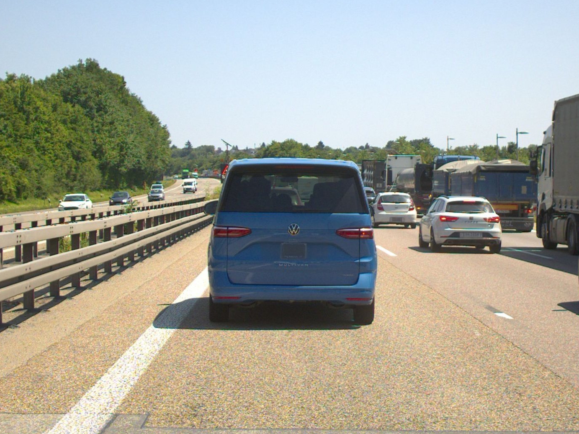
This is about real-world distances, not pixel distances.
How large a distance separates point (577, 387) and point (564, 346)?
9.64 feet

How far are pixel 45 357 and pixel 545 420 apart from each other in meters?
5.01

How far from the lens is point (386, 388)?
36.6ft

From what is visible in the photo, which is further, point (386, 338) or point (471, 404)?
point (386, 338)

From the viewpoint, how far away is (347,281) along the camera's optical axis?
50.0ft

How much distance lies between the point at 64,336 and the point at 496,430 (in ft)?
21.5

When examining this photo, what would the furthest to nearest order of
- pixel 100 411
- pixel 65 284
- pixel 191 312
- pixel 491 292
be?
pixel 491 292
pixel 65 284
pixel 191 312
pixel 100 411

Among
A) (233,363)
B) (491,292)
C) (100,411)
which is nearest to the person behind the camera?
(100,411)

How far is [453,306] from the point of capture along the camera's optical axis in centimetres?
1894

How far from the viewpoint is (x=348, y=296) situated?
49.7ft

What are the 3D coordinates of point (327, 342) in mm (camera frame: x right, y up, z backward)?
(383, -1253, -14443)

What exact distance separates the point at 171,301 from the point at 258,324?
10.0 ft

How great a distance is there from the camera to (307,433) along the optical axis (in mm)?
8966

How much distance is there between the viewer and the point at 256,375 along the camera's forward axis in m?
11.8

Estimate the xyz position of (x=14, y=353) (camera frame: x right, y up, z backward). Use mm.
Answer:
(-2524, -1239, -13188)

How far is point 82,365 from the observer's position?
40.3ft

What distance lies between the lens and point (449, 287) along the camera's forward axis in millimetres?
22546

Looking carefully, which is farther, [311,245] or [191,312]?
[191,312]

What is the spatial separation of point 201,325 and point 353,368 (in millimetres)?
3892

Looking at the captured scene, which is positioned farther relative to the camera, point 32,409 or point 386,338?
point 386,338

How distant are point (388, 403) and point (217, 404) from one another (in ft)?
4.04

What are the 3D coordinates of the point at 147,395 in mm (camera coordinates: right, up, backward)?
(-1049, -1306, -10580)

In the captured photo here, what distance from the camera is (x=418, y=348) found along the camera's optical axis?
549 inches
